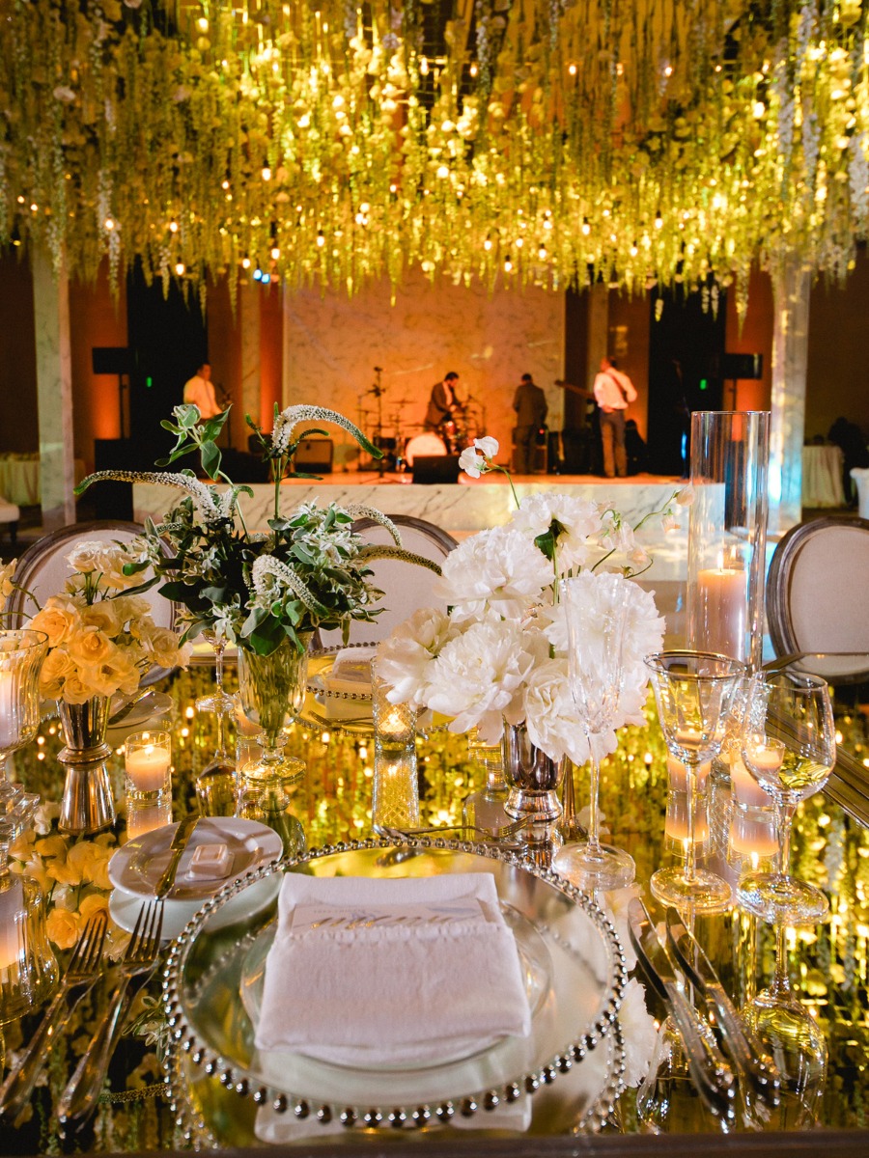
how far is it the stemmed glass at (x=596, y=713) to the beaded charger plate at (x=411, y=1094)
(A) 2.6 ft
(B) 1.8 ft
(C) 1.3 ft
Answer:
C
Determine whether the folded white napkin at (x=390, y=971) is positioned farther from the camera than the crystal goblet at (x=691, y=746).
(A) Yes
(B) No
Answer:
B
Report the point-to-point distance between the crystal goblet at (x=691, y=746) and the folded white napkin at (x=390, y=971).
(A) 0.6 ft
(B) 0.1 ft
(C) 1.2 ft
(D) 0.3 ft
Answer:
C
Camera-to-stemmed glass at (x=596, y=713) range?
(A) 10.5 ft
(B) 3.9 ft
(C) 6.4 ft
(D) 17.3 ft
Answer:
B
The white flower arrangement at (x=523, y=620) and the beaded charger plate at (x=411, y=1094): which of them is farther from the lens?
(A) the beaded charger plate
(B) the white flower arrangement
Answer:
B
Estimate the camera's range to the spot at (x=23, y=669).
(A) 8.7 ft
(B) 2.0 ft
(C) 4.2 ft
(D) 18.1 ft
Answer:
C
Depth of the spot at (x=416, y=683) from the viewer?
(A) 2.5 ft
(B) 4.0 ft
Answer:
B
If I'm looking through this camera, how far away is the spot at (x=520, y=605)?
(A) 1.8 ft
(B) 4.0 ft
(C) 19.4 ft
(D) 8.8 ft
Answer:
B
